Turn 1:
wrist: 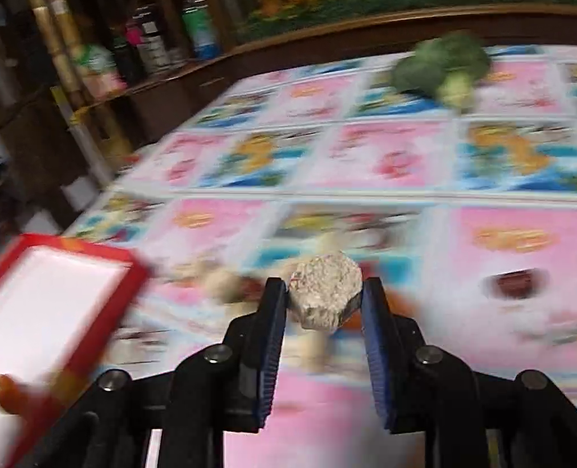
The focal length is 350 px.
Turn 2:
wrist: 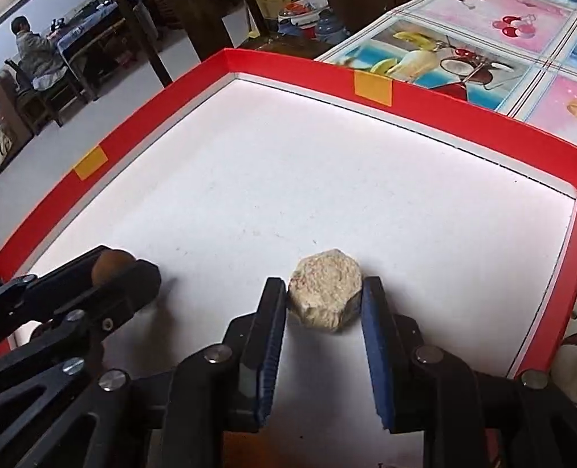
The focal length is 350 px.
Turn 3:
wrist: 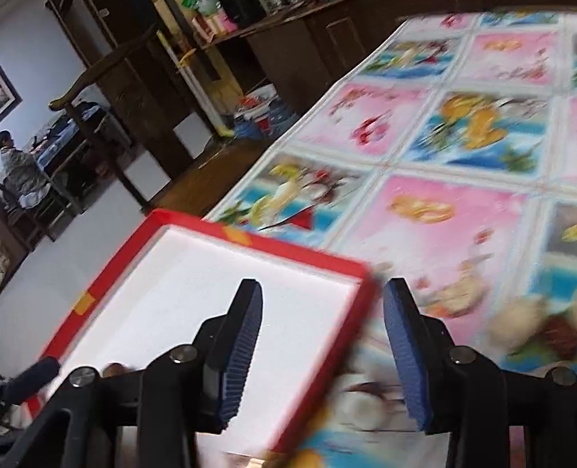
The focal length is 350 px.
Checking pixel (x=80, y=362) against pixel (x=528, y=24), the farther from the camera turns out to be pixel (x=528, y=24).
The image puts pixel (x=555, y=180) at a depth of 20 centimeters.
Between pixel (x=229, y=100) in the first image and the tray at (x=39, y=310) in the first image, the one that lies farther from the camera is pixel (x=229, y=100) in the first image.
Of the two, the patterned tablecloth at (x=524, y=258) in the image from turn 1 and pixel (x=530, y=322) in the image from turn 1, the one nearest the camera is pixel (x=530, y=322) in the image from turn 1.
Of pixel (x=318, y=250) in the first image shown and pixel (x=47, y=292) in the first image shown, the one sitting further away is pixel (x=47, y=292) in the first image shown.
